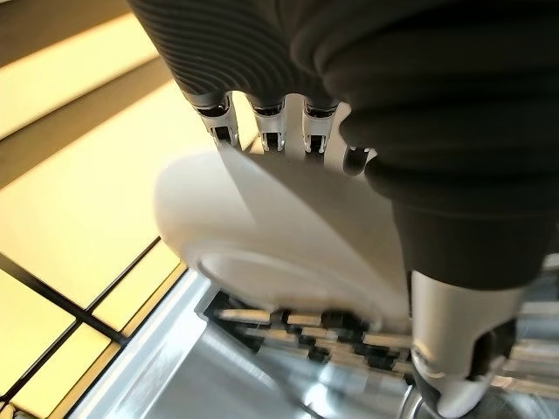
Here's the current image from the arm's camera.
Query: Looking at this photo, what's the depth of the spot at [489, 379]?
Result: 9.0 centimeters
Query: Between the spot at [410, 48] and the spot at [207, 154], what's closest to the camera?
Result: the spot at [410, 48]
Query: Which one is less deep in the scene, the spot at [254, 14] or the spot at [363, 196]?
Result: the spot at [254, 14]
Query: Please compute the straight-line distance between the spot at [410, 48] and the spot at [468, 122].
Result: 1.6 centimeters
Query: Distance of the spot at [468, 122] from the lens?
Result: 4.9 centimeters
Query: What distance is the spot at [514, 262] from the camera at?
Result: 6.1 centimeters
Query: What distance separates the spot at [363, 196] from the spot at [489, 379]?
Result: 7.6 centimeters
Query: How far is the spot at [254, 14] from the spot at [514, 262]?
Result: 8.0 centimeters
